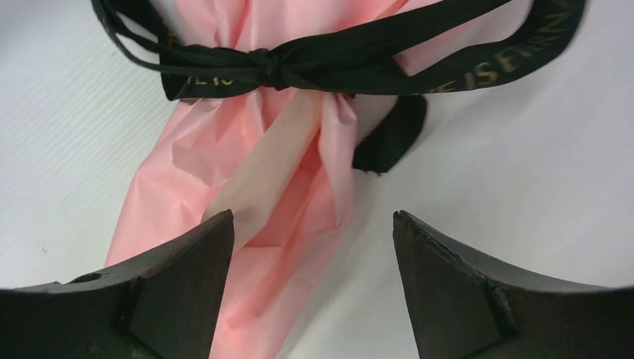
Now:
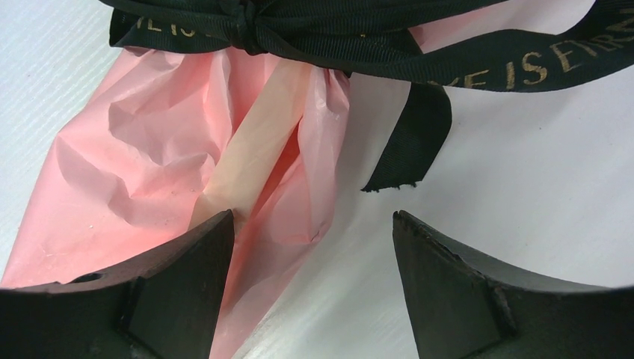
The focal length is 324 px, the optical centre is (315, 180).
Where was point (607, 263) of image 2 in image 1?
hidden
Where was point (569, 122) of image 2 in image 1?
[490, 159]
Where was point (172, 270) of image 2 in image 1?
on the gripper
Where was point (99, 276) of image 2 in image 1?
on the gripper
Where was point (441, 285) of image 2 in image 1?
on the gripper
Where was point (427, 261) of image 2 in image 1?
on the gripper
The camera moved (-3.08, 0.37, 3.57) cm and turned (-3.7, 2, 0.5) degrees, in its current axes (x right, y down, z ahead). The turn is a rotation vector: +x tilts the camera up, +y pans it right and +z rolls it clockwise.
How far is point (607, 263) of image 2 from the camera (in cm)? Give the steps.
Same point in image 1: hidden, so can't triangulate
Estimated depth ≈ 16.9 cm
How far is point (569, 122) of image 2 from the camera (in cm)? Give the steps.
Same point in image 1: (490, 159)
Lens distortion: small
Corrected for the turn = (490, 159) rotated by (3.7, -2, -0.5) degrees = (476, 137)
Parallax in x = 476 - 569 = -93 px
Pixels from centre = 476 - 315 = 161 px
Depth = (focal length * move right - pixels from centre * move ahead) / parallax = (324 * (-3.08) - 161 * 3.57) / (-93) = (-997.92 - 574.77) / (-93) = -1572.69 / (-93) = 16.9 cm
